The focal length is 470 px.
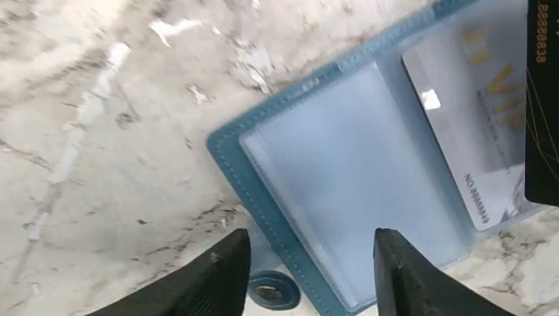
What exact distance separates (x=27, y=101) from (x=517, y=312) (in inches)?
9.34

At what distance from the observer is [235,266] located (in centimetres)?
12.8

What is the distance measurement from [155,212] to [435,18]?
0.138m

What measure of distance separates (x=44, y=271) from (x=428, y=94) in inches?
6.93

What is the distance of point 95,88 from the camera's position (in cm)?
18.9

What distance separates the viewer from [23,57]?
0.607 ft

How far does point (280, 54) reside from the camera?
0.186 meters

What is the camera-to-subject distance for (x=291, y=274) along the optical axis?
0.211 metres

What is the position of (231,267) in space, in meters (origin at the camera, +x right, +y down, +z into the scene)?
(-0.012, 0.028, 0.121)

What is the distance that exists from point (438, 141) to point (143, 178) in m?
0.121

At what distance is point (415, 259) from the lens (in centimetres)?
10.9

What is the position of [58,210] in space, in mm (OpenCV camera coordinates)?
(-89, 22, 203)

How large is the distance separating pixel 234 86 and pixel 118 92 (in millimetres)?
44

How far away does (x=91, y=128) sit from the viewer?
7.60 inches

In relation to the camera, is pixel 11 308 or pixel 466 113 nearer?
pixel 466 113

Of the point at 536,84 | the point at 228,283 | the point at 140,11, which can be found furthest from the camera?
the point at 140,11

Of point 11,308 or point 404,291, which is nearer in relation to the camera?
point 404,291

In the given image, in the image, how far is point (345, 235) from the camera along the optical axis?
0.207 metres

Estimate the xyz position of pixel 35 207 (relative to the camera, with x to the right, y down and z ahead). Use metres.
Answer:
(-0.098, 0.020, 0.202)

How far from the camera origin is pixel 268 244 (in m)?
0.208

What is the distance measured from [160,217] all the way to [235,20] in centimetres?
8.6

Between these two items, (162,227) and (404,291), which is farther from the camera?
(162,227)

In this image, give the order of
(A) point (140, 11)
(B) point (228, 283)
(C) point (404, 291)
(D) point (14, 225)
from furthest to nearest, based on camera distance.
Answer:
1. (D) point (14, 225)
2. (A) point (140, 11)
3. (B) point (228, 283)
4. (C) point (404, 291)
